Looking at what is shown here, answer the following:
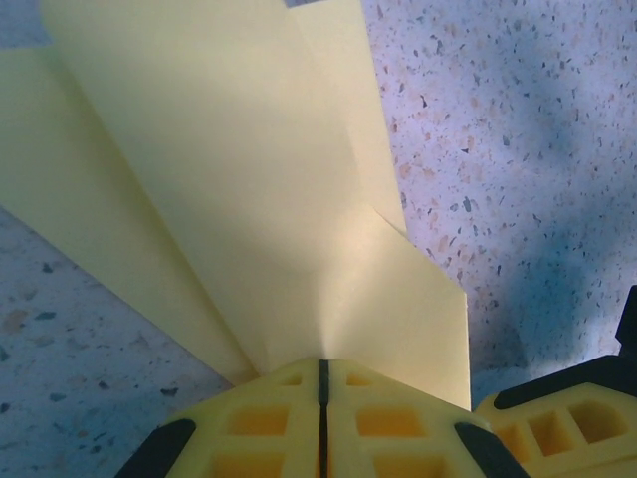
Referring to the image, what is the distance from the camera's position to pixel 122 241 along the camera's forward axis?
0.07m

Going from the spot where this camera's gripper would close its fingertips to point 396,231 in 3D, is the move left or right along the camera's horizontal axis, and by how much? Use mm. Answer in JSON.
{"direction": "right", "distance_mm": 20}

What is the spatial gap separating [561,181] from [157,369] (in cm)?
14.9

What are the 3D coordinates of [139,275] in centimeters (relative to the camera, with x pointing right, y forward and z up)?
(-3.3, 7.1, -0.7)

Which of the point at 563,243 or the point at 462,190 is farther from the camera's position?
the point at 563,243

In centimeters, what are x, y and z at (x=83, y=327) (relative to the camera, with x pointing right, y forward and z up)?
(-4.1, 6.7, -1.5)

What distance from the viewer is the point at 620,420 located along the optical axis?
94mm

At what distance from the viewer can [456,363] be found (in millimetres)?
125

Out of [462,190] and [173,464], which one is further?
[462,190]

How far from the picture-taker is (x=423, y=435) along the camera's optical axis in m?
0.06

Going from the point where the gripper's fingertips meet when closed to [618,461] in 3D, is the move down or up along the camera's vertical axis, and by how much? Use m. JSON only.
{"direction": "down", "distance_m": 0.017}

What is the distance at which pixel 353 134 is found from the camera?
0.302ft

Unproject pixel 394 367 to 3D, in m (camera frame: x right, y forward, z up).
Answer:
(0.021, 0.109, -0.036)

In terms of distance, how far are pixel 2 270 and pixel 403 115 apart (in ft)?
0.29

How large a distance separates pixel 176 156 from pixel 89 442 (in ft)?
0.18

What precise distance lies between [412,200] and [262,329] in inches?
2.05

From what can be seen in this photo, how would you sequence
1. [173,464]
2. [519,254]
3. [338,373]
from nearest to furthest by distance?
[173,464], [338,373], [519,254]

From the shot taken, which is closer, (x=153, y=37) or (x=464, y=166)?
(x=153, y=37)

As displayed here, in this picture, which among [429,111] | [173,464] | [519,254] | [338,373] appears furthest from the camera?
[519,254]

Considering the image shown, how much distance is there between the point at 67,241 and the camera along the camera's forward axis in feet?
0.21

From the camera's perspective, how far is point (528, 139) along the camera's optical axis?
0.424ft

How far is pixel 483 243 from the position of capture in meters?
0.12

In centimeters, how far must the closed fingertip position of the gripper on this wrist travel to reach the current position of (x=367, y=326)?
1.8

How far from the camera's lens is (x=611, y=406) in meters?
0.10

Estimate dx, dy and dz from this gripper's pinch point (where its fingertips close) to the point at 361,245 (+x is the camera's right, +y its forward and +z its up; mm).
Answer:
(10, 5, 32)

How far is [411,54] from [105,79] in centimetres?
7.1
